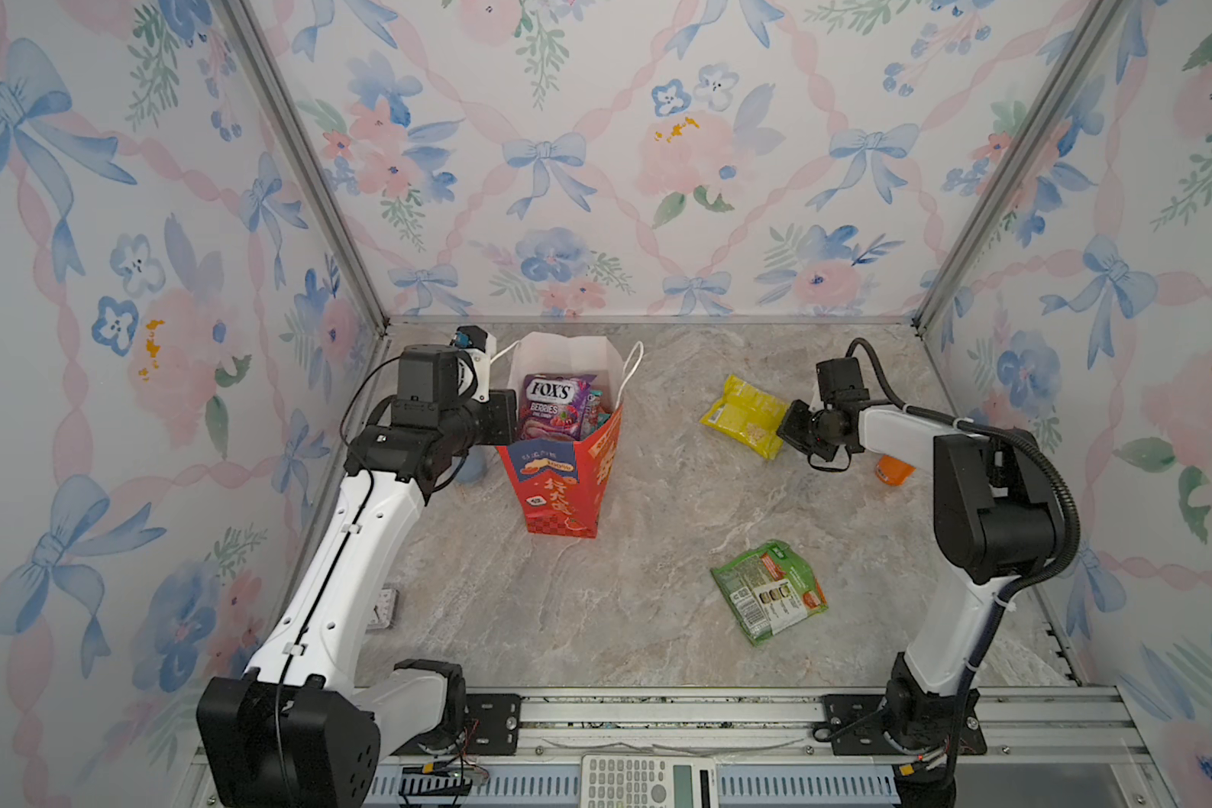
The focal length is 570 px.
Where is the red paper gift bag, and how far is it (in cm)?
(559, 486), 81.0 cm
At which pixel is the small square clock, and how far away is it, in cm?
(382, 616), 81.8 cm
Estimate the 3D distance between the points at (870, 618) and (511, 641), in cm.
53.0
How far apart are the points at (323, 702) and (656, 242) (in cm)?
92.8
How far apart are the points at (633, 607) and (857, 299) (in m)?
0.812
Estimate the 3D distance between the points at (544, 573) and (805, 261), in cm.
78.4
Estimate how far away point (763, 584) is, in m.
0.866
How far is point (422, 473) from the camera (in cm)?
52.5
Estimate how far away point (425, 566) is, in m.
0.893
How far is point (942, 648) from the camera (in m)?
0.613
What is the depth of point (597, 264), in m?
1.168
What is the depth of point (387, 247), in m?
1.122
